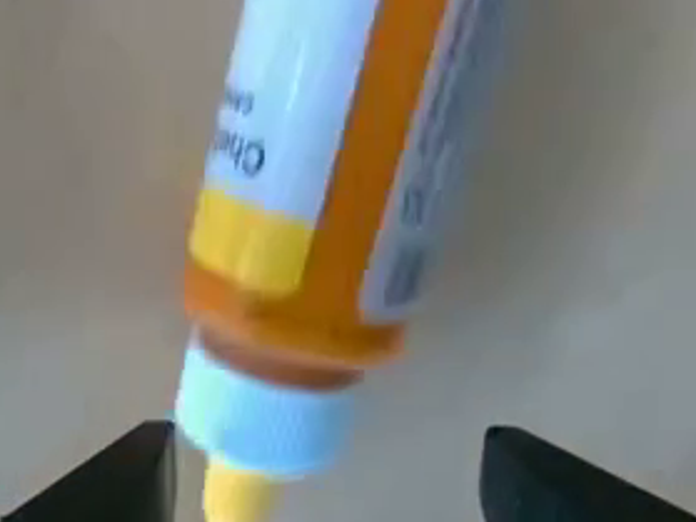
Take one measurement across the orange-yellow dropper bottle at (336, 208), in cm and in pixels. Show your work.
True size ≈ 3.2 cm
Edge pixels: (203, 178), (432, 231)
Size in the image = √((432 − 203)² + (231 − 178)²) = 235 px
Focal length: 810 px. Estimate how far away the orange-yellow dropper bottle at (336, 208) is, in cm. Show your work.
Distance = focal length × true size ÷ size in the image = 810 × 3.2 ÷ 235 = 11.0 cm
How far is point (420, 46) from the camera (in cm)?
9.9
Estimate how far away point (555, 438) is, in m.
0.17
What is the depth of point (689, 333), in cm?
16.7
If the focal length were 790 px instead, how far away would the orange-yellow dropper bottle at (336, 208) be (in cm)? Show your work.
Distance = focal length × true size ÷ size in the image = 790 × 3.2 ÷ 235 = 10.8 cm
